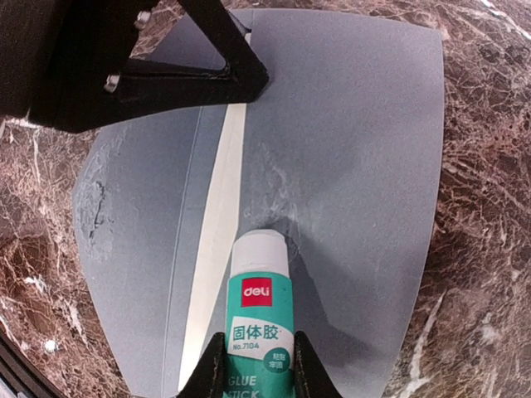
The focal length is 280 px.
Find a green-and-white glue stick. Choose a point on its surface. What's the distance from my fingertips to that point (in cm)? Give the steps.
Where the fingertips would meet: pixel (258, 343), depth ≈ 9.4 cm
Green-and-white glue stick: pixel (260, 292), depth ≈ 8.6 cm
Ahead = object depth − fingertip depth = 8.6 − 9.4 = -0.8 cm
Right of the fingertips ≈ 0.1 cm
Down from the fingertips ≈ -2.3 cm
Straight-line distance = √(ahead² + right² + down²) = √((-0.8)² + 0.1² + (-2.3)²) = 2.4 cm
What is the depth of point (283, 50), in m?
0.121
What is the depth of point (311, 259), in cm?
11.4
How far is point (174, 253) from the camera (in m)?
0.127
